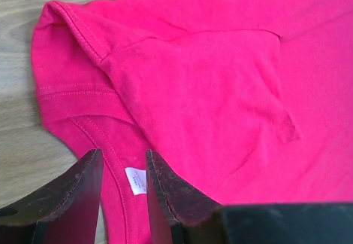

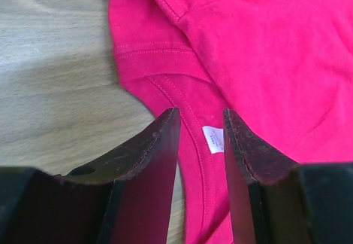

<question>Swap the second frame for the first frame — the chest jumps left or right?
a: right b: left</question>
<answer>b</answer>
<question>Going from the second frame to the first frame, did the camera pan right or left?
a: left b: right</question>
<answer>b</answer>
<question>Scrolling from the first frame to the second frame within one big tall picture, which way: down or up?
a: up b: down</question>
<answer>b</answer>
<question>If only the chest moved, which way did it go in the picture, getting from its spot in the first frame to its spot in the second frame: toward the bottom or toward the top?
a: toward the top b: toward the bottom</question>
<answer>a</answer>
